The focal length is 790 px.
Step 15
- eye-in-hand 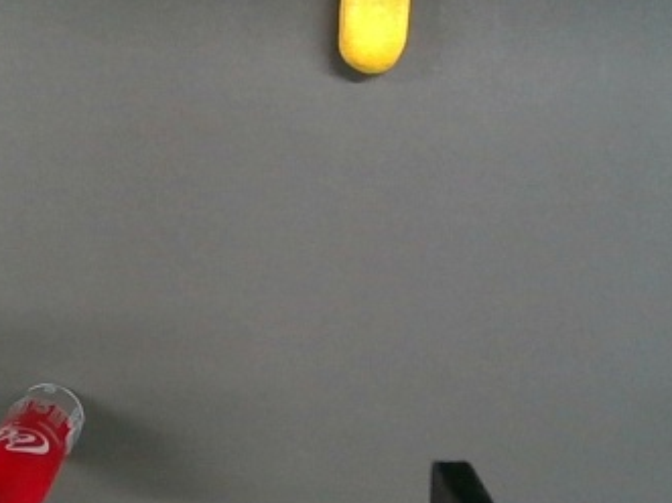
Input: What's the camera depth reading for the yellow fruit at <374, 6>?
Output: 51.6 centimetres.
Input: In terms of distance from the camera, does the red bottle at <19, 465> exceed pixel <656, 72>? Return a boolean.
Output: False
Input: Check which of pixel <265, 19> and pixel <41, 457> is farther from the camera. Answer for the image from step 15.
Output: Pixel <265, 19>.
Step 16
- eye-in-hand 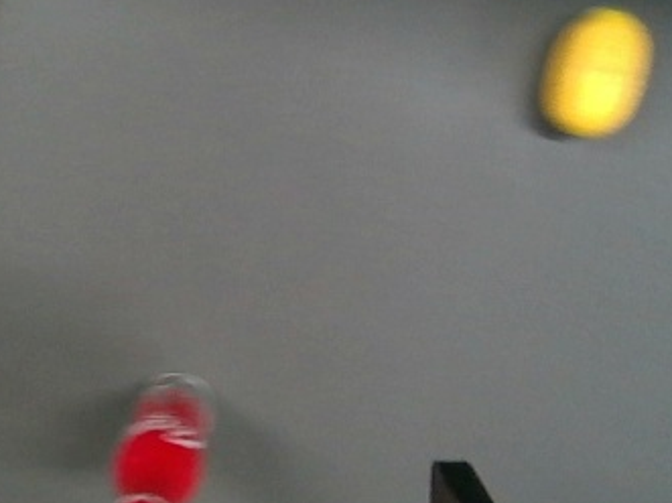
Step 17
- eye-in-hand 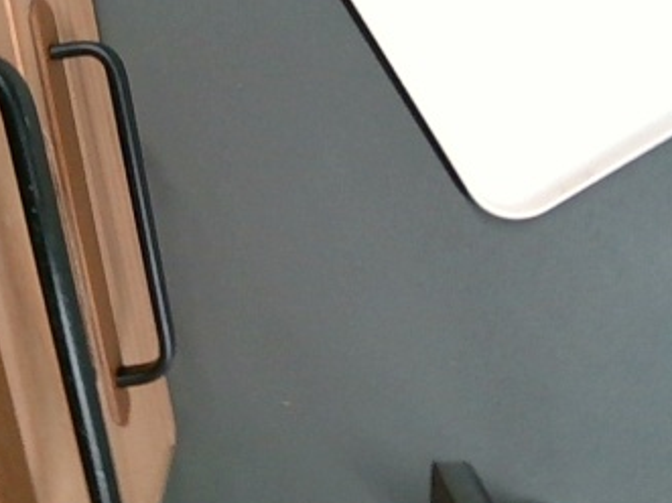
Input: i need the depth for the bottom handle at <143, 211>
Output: 35.4 centimetres.
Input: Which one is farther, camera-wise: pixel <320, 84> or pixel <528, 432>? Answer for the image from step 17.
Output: Pixel <528, 432>.
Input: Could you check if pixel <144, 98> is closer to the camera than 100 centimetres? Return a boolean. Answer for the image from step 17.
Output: True
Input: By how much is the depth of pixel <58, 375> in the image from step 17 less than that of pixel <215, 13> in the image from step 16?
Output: 25.4 centimetres.
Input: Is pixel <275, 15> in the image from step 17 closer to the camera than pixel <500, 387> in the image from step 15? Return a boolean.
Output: True
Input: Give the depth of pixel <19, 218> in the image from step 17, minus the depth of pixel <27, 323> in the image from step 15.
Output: -29.5 centimetres.
